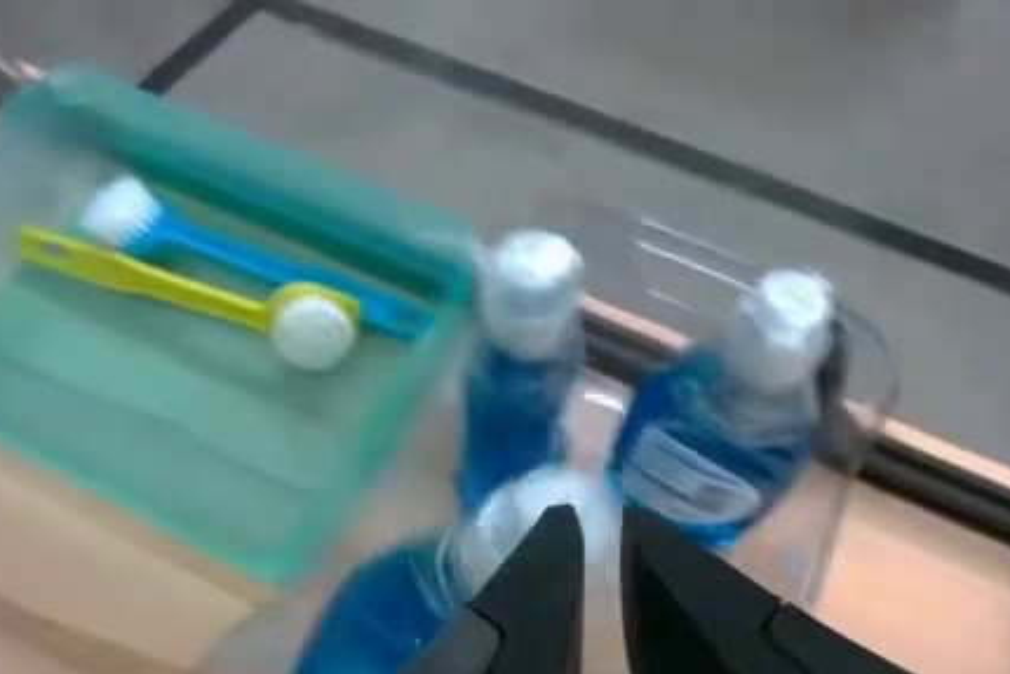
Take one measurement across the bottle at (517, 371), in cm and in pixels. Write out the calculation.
True span ≈ 3.5 cm
Opposite edges: (471, 364), (571, 380)
Span in pixels = √((571 - 471)² + (380 - 364)²) = 101 px
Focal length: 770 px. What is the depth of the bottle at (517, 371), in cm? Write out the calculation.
Depth = focal length · true span / span in pixels = 770 · 3.5 / 101 = 26.7 cm
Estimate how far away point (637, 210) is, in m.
1.607
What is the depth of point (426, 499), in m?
0.366
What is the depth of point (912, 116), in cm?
181.4
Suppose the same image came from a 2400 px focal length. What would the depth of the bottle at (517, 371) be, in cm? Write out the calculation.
Depth = focal length · true span / span in pixels = 2400 · 3.5 / 101 = 83.2 cm
